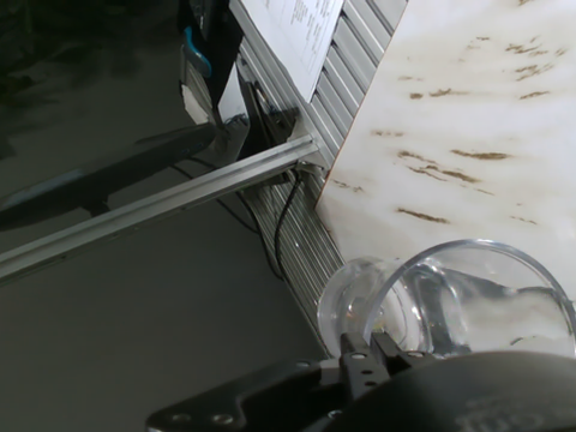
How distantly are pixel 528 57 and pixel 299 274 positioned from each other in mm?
696

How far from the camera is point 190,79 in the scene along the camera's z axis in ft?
3.83

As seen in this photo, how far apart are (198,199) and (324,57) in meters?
0.25

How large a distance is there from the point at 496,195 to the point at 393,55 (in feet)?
0.57

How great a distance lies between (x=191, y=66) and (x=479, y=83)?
773mm

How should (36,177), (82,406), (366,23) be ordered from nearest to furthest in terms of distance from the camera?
(366,23) < (82,406) < (36,177)

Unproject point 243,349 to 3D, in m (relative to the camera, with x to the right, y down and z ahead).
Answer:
(-0.099, 0.294, 1.188)

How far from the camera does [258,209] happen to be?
3.640 ft

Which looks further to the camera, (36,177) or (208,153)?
(36,177)

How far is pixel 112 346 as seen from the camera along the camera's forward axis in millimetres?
1170

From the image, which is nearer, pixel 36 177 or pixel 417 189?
pixel 417 189

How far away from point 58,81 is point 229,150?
0.71 m

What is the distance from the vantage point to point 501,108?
0.46m

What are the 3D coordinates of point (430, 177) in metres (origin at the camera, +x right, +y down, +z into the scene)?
(0.151, -0.041, 0.579)

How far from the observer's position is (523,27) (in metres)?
0.41

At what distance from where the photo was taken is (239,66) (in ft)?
3.01

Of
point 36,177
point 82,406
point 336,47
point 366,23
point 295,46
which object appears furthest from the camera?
point 36,177

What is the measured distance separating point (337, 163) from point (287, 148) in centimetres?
8.3

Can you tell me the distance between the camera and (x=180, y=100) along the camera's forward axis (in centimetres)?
155.5

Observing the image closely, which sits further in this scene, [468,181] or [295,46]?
[295,46]

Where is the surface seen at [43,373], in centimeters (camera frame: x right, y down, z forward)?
(-51.2, 33.1, 113.1)

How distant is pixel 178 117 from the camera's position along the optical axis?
1.54 m

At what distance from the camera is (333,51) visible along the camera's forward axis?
65.7 centimetres
